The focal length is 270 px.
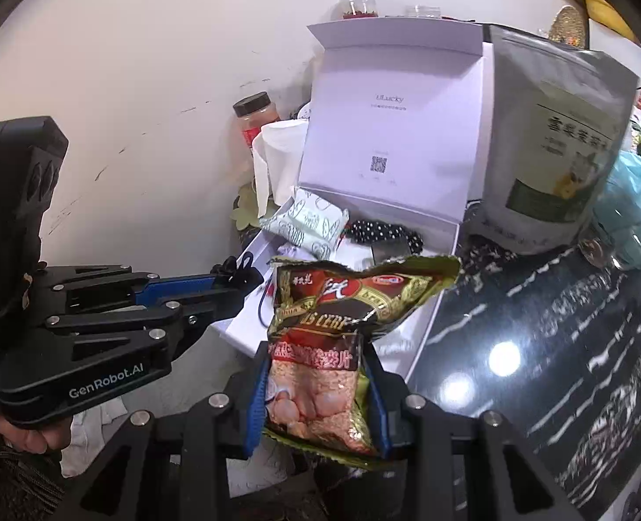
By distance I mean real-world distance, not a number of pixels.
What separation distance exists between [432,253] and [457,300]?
2.77 inches

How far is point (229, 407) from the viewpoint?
0.230ft

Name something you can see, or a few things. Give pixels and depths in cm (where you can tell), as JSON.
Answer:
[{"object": "box", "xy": [404, 186], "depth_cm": 30.2}, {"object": "grey-green standing pouch", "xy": [553, 159]}, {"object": "black pouch", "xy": [236, 267]}, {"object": "blue plastic bag", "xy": [632, 207]}, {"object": "dark marbled tabletop", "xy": [514, 326], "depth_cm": 24.4}]

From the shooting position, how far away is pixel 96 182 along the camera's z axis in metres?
0.352

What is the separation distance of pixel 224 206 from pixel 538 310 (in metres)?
0.557

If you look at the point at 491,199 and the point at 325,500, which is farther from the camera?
the point at 491,199

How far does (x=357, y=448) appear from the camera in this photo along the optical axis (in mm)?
74

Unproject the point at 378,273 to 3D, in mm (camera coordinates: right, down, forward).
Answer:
(24, 5, 109)

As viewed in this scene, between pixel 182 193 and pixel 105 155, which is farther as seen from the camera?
pixel 182 193

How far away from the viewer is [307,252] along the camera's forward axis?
346 mm

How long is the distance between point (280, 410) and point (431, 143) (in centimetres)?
30.5

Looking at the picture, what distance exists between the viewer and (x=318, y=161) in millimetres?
350

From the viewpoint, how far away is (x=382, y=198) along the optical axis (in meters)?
0.321

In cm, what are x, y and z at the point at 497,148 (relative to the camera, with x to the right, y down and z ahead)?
(18.6, -12.1, 22.2)

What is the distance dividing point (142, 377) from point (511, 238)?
15.40 inches

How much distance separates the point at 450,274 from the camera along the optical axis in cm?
9.7

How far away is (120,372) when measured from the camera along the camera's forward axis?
0.074m

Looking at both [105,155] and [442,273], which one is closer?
[442,273]
